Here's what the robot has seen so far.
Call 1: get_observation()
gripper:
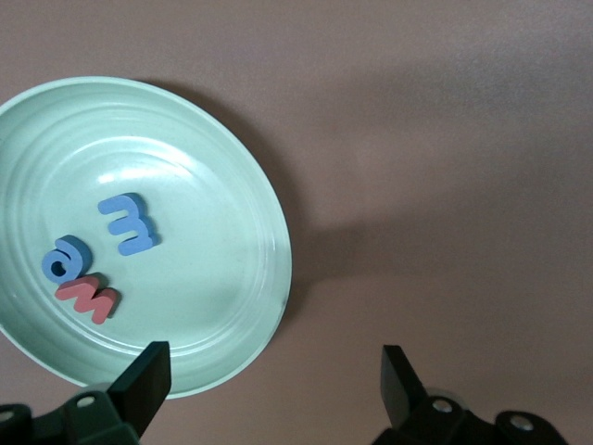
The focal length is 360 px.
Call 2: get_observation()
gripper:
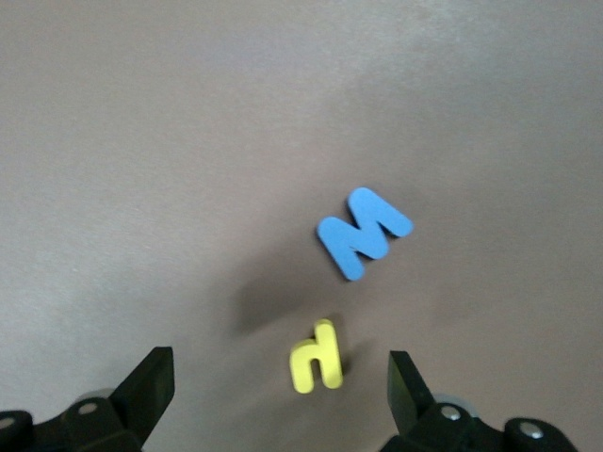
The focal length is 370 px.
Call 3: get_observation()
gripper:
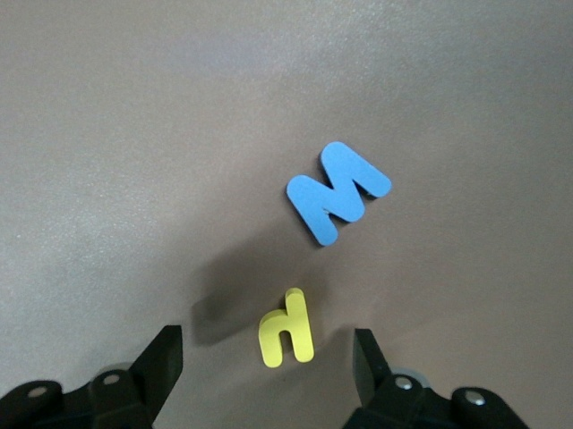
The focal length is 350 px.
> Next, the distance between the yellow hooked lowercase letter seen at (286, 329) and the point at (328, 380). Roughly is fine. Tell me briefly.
roughly 4 cm
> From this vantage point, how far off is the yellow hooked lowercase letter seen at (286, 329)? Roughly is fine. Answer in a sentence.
It's 15 cm away.
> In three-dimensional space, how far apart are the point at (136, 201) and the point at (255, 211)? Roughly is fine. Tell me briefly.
Approximately 5 cm.
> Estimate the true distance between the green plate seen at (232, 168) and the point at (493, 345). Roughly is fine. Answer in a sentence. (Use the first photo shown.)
They're about 21 cm apart.
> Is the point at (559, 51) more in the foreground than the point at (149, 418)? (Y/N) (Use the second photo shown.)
N.
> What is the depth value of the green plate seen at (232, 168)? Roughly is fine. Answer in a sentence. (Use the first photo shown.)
The green plate seen at (232, 168) sits about 21 cm away.
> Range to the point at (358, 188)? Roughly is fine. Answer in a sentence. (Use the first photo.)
The point at (358, 188) sits about 22 cm away.
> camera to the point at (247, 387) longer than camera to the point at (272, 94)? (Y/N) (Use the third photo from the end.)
Y.
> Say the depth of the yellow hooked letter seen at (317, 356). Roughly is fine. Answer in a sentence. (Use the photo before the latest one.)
The yellow hooked letter seen at (317, 356) sits about 17 cm away.
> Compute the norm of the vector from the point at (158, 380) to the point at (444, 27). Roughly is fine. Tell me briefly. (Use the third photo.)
Around 18 cm, point to point.
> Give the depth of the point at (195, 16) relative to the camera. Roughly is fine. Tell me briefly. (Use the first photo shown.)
Somewhere near 19 cm.
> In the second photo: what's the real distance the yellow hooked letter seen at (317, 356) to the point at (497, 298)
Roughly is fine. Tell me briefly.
Roughly 9 cm in a straight line.
